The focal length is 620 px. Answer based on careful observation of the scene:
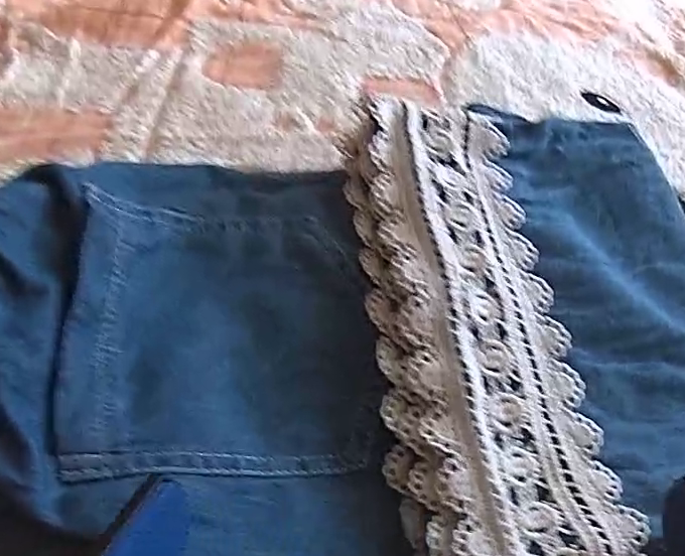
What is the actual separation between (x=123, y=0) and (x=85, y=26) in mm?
39

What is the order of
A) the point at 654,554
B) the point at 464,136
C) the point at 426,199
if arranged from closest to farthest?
the point at 654,554 < the point at 426,199 < the point at 464,136

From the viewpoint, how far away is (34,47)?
330 millimetres

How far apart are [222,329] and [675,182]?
0.910 ft

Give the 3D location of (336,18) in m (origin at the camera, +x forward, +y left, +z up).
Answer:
(0.401, 0.007, 0.178)

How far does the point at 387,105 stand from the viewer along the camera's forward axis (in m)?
0.258

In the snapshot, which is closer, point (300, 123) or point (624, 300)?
point (624, 300)

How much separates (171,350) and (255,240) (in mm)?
57

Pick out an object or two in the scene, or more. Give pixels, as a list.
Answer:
- white lace hem (483, 362)

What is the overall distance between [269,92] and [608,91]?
250 millimetres

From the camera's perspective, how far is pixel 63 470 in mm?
153

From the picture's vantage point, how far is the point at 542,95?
0.381 metres

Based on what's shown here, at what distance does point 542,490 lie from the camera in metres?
0.183

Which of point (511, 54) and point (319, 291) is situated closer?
point (319, 291)

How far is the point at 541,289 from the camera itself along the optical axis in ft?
0.761

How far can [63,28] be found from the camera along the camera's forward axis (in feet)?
1.131

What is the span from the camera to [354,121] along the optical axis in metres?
0.322

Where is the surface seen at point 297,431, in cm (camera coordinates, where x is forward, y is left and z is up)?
(19.6, 1.5, -4.9)
